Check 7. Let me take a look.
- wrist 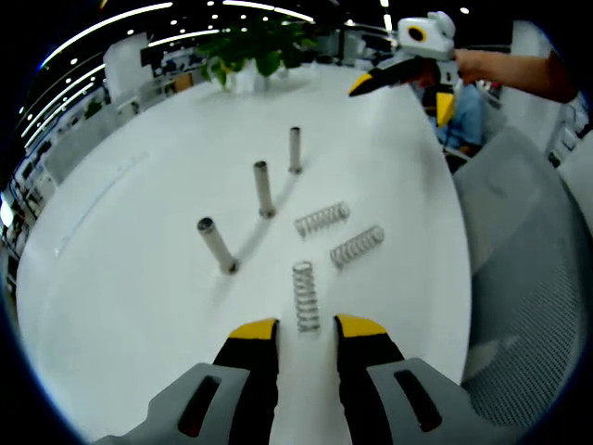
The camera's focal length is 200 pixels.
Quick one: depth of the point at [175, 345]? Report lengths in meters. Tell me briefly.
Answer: 0.109 metres or so.
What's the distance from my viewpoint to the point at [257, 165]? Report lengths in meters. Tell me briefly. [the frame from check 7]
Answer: Somewhere near 0.152 metres.
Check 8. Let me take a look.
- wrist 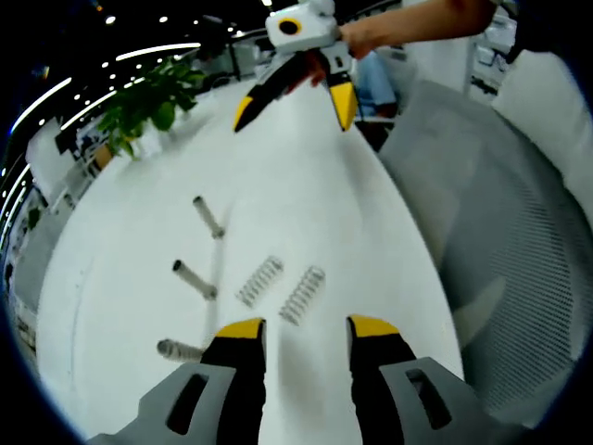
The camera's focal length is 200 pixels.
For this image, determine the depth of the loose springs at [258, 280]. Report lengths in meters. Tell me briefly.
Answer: It's 0.177 metres away.
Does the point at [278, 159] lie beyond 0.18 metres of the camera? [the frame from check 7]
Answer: yes
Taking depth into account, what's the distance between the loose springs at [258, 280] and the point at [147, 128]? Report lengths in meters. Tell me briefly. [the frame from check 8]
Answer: Straight line: 0.569 metres.
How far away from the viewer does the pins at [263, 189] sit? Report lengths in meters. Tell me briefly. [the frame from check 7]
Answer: That's 0.163 metres.
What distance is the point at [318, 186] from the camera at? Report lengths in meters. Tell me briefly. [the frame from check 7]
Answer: Looks like 0.219 metres.
